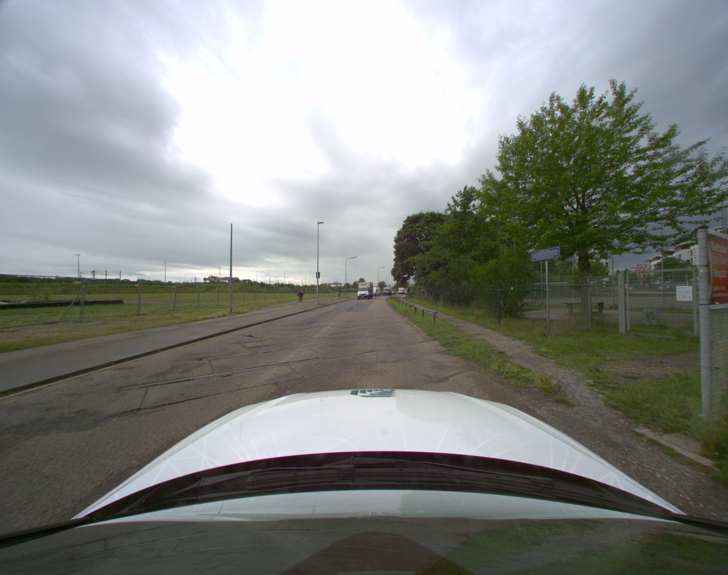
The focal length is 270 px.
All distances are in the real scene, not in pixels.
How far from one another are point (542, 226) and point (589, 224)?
277cm

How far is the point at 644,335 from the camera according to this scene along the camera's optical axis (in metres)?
8.57

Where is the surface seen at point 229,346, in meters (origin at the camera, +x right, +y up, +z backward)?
(-3.92, -1.67, -7.62)

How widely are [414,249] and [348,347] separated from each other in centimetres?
3558

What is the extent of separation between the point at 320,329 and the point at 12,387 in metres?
7.39

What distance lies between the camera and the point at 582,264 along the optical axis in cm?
1094

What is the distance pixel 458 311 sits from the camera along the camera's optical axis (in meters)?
16.4

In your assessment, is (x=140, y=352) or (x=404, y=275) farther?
(x=404, y=275)

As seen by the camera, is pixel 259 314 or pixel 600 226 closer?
pixel 600 226

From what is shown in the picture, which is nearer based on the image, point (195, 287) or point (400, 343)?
point (400, 343)

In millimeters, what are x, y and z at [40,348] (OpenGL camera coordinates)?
(-8453, -1590, -7014)

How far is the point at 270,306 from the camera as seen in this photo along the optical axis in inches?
967

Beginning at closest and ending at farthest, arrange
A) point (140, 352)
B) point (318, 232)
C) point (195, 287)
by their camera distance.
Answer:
point (140, 352), point (195, 287), point (318, 232)

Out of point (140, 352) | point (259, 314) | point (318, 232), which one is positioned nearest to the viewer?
point (140, 352)

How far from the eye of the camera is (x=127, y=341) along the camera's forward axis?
788 cm

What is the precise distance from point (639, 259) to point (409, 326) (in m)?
19.0

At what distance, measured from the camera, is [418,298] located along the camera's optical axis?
105 ft

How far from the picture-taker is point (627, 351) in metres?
6.56

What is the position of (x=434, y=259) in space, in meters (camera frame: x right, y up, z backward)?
(6.68, 2.71, -27.75)

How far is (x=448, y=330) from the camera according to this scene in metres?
9.34

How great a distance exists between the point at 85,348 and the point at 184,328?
3.62 m

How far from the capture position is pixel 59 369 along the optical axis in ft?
16.8

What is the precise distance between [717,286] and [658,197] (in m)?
9.75
